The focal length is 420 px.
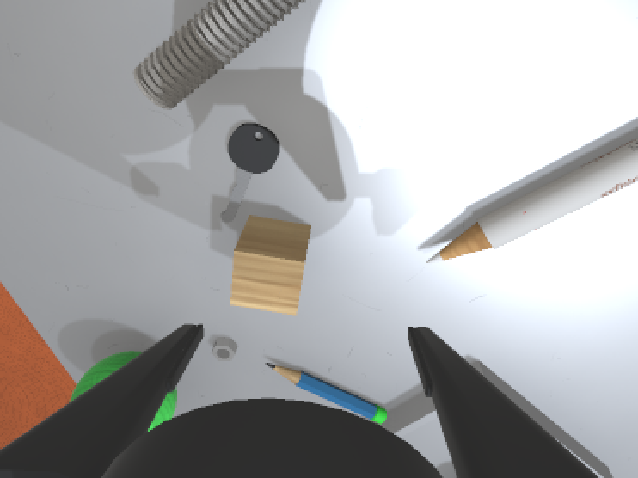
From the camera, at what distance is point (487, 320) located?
0.234 metres

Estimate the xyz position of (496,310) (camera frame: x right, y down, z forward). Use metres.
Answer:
(0.097, 0.038, 0.230)

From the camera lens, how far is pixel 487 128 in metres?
0.175

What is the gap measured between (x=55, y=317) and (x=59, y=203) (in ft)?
0.272

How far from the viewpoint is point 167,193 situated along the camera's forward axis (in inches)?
8.04

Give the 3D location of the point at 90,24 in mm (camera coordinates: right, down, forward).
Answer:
(-93, -87, 164)

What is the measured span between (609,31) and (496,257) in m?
0.108

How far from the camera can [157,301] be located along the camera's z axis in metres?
0.244

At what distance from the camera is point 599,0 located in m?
0.147

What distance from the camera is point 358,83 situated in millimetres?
169

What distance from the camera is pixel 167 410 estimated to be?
242mm

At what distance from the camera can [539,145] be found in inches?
7.01
